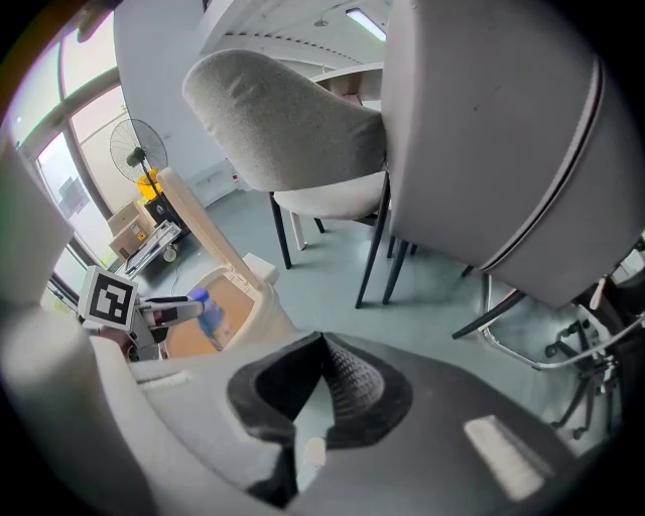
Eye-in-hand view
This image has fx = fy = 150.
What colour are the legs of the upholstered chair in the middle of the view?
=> Black
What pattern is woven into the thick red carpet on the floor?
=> There is no red carpet; the floor is smooth and grey-green.
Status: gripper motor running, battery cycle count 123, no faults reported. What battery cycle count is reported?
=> 123 cycles
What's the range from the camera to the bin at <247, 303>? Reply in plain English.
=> It's about 39.5 centimetres away.
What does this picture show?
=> A wrist or gripper camera looks across an indoor room with upholstered chairs, an open lidded bin with a bottle at its opening, a standing fan and large windows.
